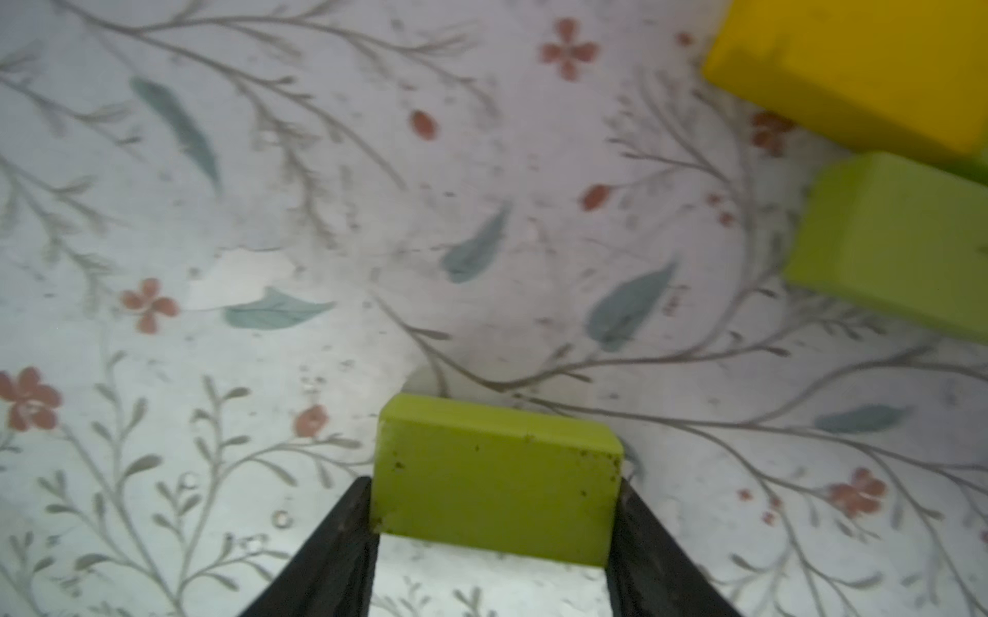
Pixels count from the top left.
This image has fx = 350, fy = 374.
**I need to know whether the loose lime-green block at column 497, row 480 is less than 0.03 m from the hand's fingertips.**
Yes.

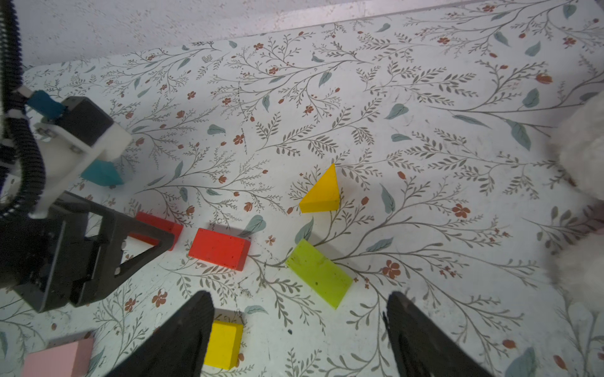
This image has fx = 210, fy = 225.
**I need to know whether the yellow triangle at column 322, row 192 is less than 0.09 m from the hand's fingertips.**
No.

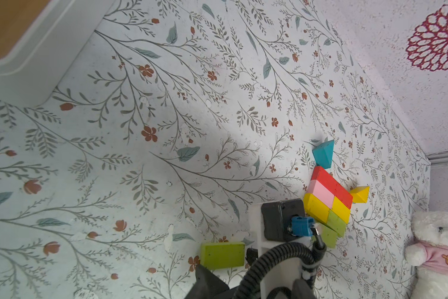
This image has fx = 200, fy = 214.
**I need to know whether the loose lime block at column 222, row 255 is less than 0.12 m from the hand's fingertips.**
No.

